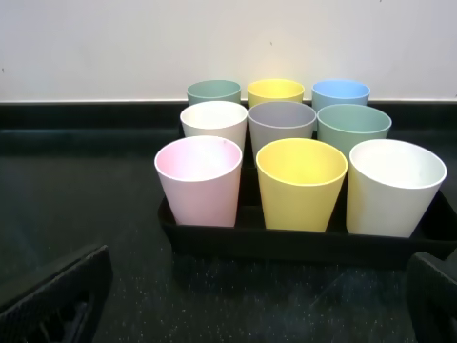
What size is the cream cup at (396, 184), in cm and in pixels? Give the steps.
True size: about 8.9 cm
Endpoints: (394, 236), (399, 141)
Size in the image = sqrt((399 - 394)^2 + (236 - 141)^2) = 95 px
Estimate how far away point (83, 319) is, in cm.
8.5
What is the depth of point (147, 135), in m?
0.519
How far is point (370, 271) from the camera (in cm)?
27.4
